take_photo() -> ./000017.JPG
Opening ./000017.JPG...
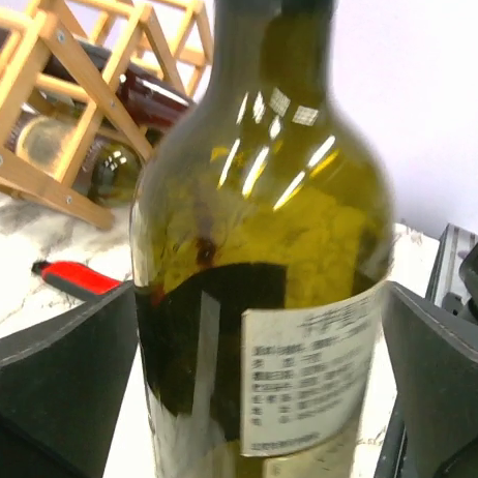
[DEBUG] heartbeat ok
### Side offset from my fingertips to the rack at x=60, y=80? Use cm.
About 23.1 cm to the left.

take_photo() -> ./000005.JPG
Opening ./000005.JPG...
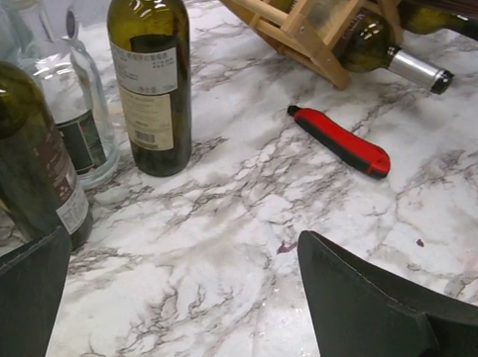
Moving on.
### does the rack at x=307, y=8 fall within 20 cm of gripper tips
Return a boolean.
False

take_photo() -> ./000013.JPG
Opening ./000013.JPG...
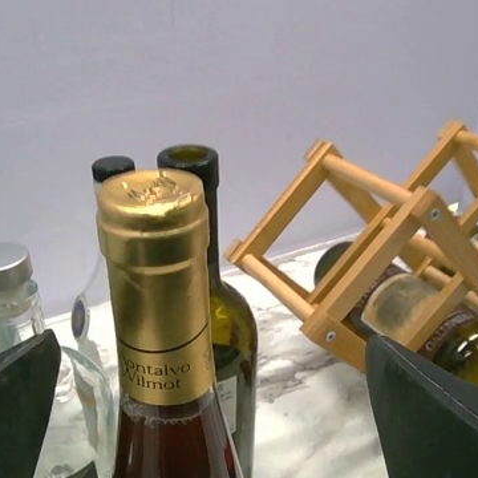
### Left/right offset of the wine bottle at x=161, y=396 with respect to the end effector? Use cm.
Something like 1.5 cm to the left.

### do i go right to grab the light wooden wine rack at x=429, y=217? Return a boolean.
True

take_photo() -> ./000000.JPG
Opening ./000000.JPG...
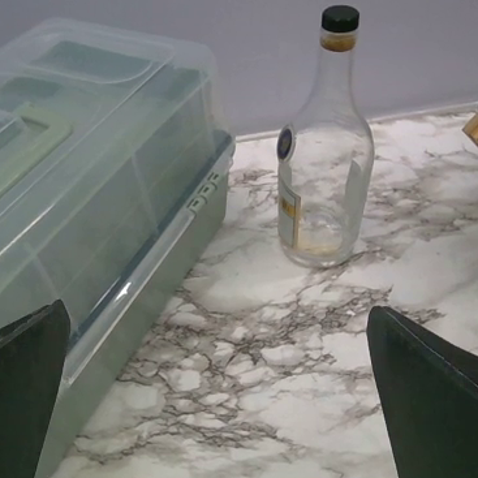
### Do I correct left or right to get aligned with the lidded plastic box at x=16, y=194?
For the lidded plastic box at x=16, y=194, it's left.

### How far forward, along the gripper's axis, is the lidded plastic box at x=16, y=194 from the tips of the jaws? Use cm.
I'd say 15.9 cm.

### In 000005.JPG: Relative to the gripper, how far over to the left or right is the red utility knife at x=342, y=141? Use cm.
About 18.4 cm to the right, I think.

